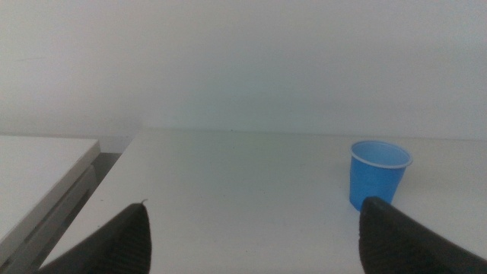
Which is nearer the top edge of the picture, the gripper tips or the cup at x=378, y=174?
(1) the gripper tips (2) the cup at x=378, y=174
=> 2
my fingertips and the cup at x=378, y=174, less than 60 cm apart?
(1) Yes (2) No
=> 1
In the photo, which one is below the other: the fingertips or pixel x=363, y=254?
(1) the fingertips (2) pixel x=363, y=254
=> 2
